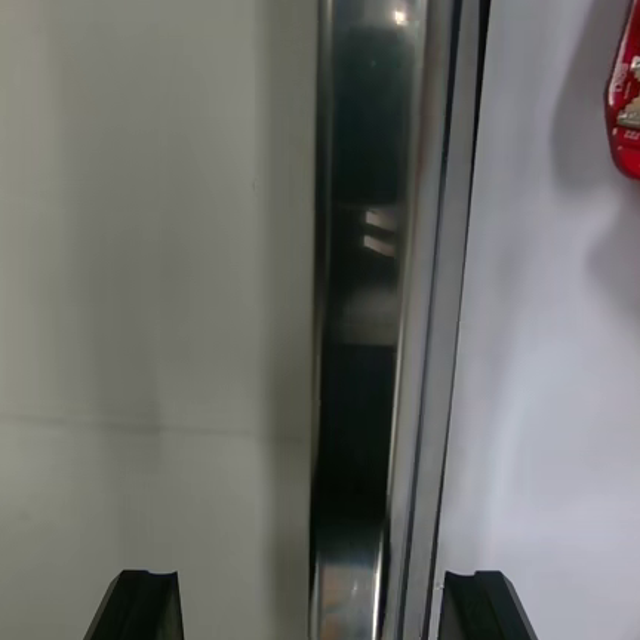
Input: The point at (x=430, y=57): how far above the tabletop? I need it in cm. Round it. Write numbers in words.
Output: three centimetres
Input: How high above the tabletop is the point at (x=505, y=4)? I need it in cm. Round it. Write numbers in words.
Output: zero centimetres
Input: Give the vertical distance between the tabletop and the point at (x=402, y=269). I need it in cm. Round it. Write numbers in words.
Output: three centimetres
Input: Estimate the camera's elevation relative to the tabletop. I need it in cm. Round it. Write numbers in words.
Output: nine centimetres
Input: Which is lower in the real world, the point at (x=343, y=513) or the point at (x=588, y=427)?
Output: the point at (x=588, y=427)
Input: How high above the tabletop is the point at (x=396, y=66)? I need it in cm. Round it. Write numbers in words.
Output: three centimetres
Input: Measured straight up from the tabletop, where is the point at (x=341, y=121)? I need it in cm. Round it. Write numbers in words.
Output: three centimetres
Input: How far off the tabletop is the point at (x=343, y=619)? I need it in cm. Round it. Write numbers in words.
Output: three centimetres
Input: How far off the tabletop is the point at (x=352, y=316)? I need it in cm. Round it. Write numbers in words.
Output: three centimetres
